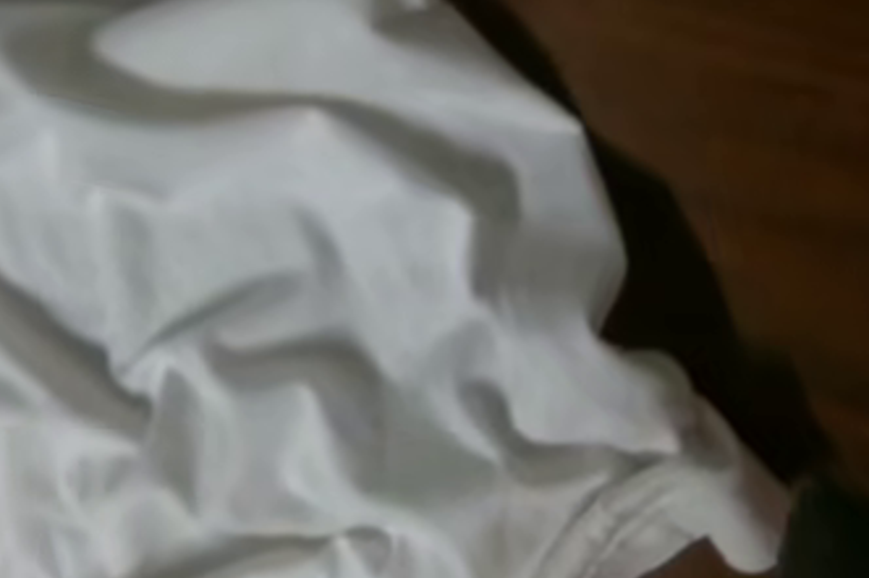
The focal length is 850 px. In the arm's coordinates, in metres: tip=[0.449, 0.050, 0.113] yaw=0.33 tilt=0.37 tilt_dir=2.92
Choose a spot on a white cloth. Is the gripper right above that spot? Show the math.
White cloth: at (95, 215)
Going straight down, the gripper lands at: (525, 259)
Gap right in the picture ≈ -0.126 m
Gap up in the picture ≈ 0.000 m
Picture right, in the arm's axes = (cos(yaw), sin(yaw)) = (cos(0.33), sin(0.33)) = (0.946, 0.324)
Picture up, in the arm's axes = (-sin(yaw), cos(yaw)) = (-0.324, 0.946)
Move = gap right * picture right + gap up * picture up = -0.126 * (0.946, 0.324) + 0.000 * (-0.324, 0.946) = (-0.119, -0.041) m
New position = tip + move = (0.449, 0.050) + (-0.119, -0.041) = (0.330, 0.009) m
Length of the move = sqrt((-0.119)^2 + (-0.041)^2) = 0.126 m
Lined up (within 0.02 m)? 0.126 >= 0.02, so no
